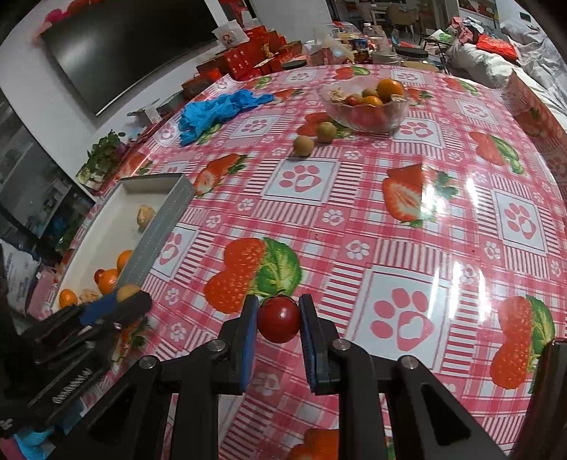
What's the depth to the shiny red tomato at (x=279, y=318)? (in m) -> 0.102 m
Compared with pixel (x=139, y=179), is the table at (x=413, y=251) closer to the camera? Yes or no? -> yes
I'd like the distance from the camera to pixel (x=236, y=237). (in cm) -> 22.5 cm
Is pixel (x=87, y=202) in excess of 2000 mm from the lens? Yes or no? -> no
